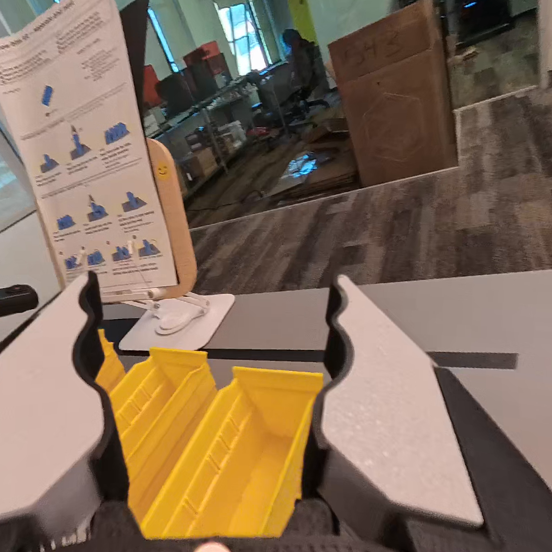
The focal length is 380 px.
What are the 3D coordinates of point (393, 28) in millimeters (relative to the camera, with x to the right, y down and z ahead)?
(619, -1363, 2368)

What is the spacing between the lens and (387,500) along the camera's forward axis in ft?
0.206

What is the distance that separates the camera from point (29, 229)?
3153mm

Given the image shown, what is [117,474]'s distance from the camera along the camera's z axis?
7.0cm

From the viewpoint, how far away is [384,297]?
620mm

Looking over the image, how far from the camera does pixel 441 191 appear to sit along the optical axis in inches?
98.41

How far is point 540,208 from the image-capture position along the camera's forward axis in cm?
200.9

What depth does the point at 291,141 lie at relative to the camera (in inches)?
204.06

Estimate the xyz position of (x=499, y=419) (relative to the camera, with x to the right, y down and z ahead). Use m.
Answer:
(0.212, 0.142, 0.404)

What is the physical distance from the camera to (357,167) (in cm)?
289.4

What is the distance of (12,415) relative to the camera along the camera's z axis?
0.067m

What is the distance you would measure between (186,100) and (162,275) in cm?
453.1

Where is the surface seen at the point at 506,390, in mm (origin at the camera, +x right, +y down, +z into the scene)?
(231, 120, 429)
